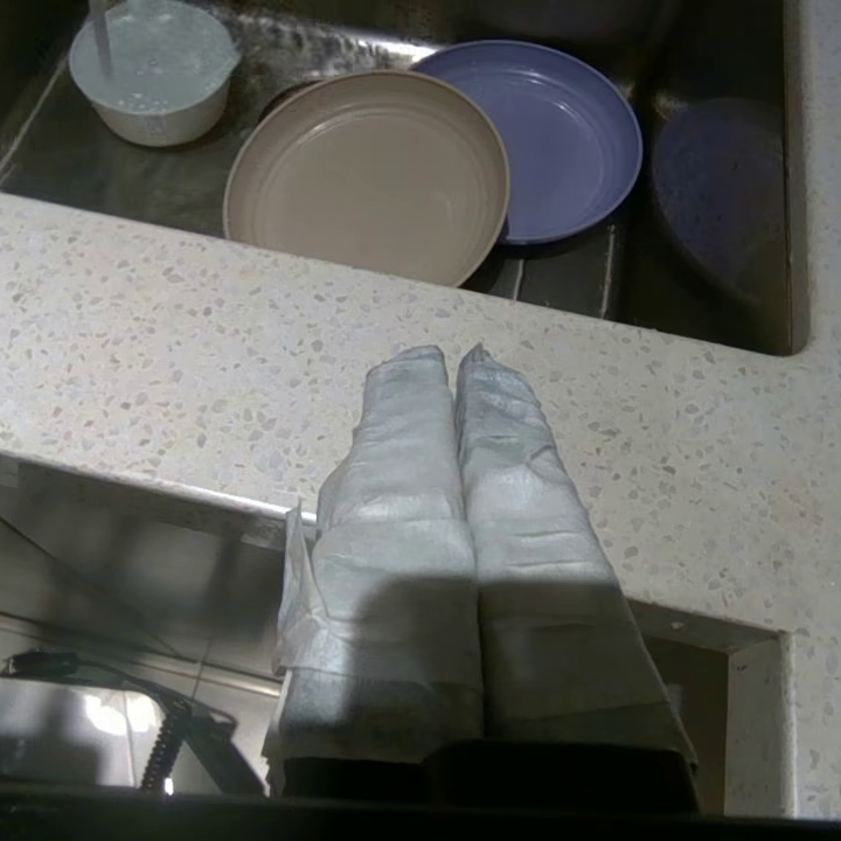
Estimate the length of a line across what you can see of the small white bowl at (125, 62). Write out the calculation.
Actual size ≈ 11.8 cm
Edges: (71, 45), (226, 94)
Size in the image = √((226 - 71)² + (94 - 45)²) = 163 px
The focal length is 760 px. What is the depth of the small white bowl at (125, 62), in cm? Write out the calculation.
Depth = focal length × actual size / size in the image = 760 × 11.8 / 163 = 55.0 cm
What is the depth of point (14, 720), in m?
0.723
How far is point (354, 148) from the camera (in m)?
0.520
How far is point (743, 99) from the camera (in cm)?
35.9
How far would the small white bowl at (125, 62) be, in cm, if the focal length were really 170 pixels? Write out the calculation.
Depth = focal length × actual size / size in the image = 170 × 11.8 / 163 = 12.3 cm
